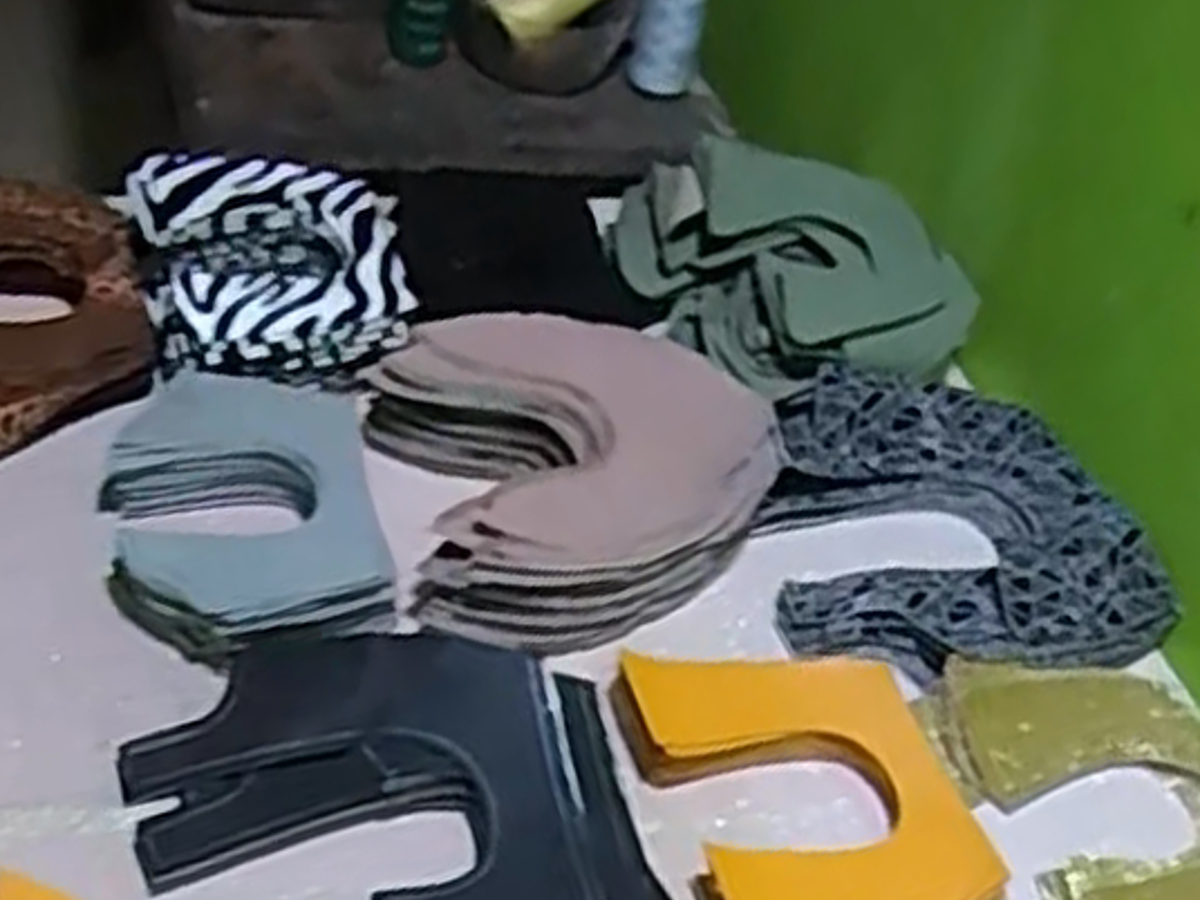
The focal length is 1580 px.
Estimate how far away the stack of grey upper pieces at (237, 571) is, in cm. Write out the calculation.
Edge pixels: (98, 511), (376, 511)
True span ~ 12.9 cm
Apparent span = 376 - 98 = 278 px
Distance = focal length * true span / apparent span = 1580 * 12.9 / 278 = 73.3 cm
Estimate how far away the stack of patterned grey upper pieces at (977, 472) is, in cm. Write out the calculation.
Edge pixels: (755, 533), (1146, 533)
True span ~ 19.5 cm
Apparent span = 1146 - 755 = 391 px
Distance = focal length * true span / apparent span = 1580 * 19.5 / 391 = 78.8 cm
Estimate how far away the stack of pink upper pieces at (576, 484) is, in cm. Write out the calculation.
Edge pixels: (365, 444), (780, 444)
True span ~ 20.3 cm
Apparent span = 780 - 365 = 415 px
Distance = focal length * true span / apparent span = 1580 * 20.3 / 415 = 77.3 cm
